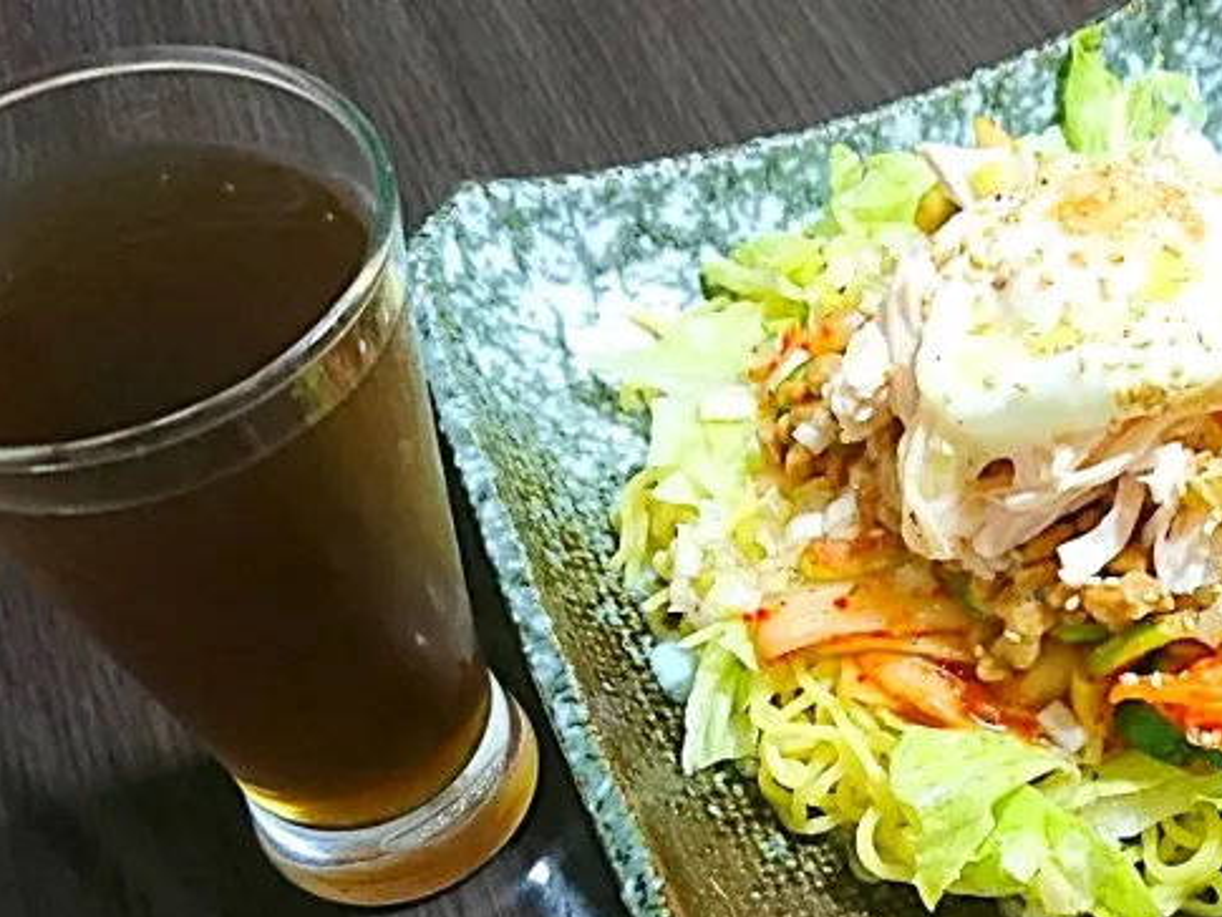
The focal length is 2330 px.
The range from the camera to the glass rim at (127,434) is 12.3 inches.
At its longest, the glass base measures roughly 1.8 inches.
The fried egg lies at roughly 15.6 inches from the camera.
